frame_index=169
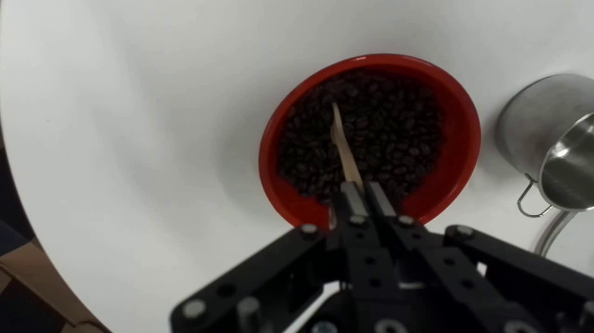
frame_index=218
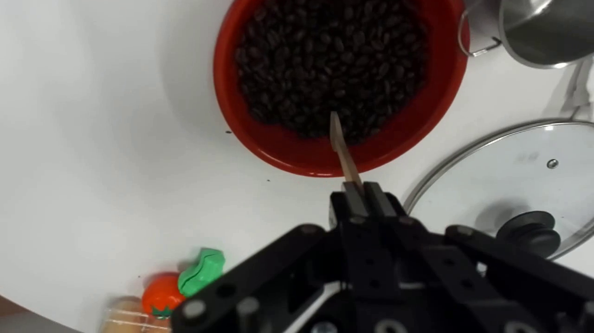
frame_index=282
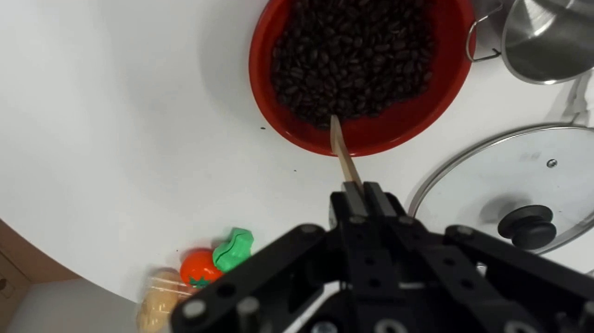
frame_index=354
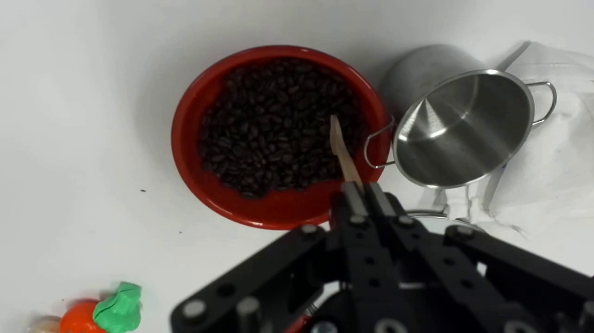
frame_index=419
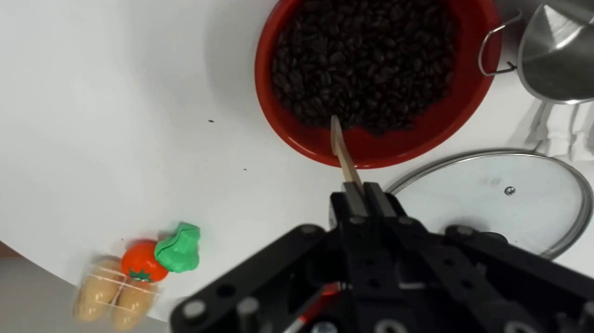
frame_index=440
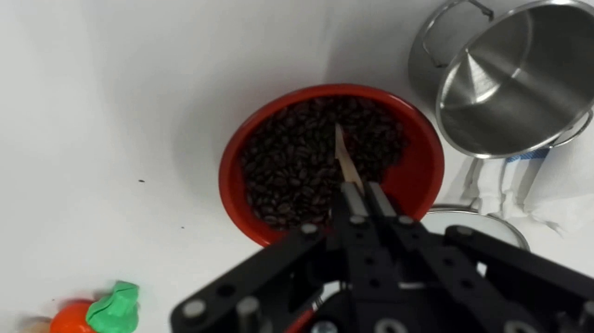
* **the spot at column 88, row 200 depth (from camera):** 326 millimetres
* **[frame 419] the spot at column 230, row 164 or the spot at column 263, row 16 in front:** The spot at column 263, row 16
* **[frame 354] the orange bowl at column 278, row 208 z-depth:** 298 millimetres
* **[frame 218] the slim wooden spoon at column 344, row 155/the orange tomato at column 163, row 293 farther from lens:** The orange tomato
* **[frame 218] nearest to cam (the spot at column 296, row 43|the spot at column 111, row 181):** The spot at column 296, row 43
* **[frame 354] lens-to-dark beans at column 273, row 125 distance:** 275 millimetres
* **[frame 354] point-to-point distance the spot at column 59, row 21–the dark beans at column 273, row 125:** 175 millimetres
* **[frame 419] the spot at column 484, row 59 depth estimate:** 240 millimetres
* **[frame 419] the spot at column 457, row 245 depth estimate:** 117 millimetres
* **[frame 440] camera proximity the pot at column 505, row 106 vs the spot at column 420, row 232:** The spot at column 420, row 232
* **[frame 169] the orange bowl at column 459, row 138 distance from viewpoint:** 256 millimetres
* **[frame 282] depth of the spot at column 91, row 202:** 420 millimetres
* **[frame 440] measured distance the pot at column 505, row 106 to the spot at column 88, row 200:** 366 millimetres
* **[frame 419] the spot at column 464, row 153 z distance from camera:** 342 millimetres
